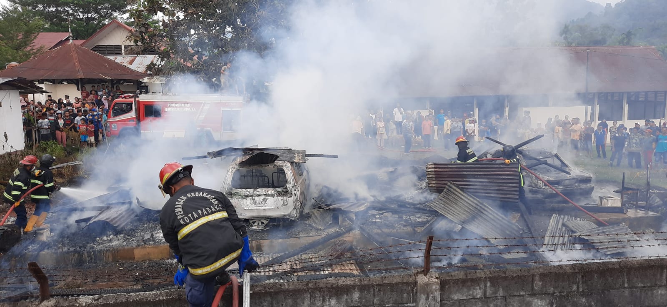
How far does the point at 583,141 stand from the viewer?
55.7 ft

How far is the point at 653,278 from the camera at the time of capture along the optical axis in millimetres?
4746

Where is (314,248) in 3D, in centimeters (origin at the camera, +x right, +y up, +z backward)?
(-29, -148, -757)

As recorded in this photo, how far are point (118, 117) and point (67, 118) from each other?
1.82 m

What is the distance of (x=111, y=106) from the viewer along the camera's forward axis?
1741 centimetres

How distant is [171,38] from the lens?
1611cm

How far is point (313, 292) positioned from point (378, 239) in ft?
11.7

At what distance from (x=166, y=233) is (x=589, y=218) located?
7.99 meters

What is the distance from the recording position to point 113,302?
166 inches

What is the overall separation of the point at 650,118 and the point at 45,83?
93.1ft

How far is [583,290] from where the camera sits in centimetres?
470

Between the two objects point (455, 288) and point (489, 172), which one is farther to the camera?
point (489, 172)

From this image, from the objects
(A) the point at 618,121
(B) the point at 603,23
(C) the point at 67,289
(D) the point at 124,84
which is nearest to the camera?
(C) the point at 67,289

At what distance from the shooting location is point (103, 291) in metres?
5.37

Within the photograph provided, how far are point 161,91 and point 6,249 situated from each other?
53.5ft

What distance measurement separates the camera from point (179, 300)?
4262 mm

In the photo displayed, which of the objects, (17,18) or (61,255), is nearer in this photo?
(61,255)

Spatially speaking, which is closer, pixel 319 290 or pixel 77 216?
pixel 319 290

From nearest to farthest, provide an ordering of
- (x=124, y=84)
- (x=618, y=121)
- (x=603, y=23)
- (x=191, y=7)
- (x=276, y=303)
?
(x=276, y=303), (x=191, y=7), (x=618, y=121), (x=124, y=84), (x=603, y=23)

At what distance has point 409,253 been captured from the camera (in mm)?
7082

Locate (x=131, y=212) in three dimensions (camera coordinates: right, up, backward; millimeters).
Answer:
(-3696, -1081, -8812)

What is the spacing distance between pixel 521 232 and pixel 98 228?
6879 millimetres

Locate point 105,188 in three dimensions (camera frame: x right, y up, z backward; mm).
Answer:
(-5337, -810, -11305)
